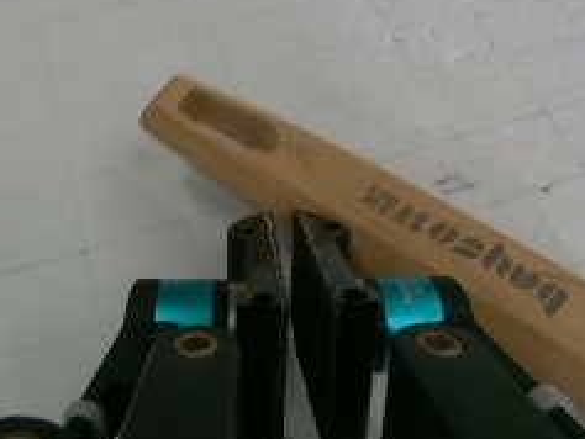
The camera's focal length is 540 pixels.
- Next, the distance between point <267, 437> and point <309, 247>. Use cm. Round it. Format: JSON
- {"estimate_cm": 3}
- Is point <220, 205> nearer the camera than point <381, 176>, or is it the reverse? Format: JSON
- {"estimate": "point <381, 176>"}
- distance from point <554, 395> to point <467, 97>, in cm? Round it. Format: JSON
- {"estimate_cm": 10}
